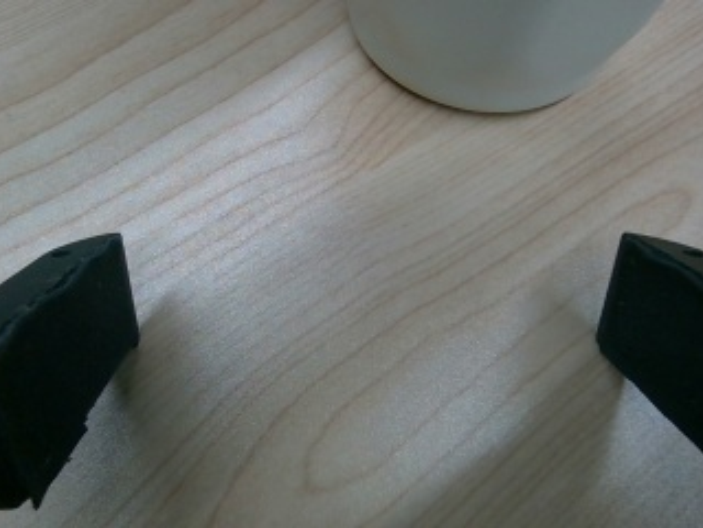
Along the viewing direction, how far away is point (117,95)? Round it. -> I'd estimate 12 cm.
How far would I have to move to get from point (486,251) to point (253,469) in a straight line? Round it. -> roughly 7 cm
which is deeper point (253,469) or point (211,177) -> That would be point (211,177).
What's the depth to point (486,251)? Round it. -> I'd say 11 cm.
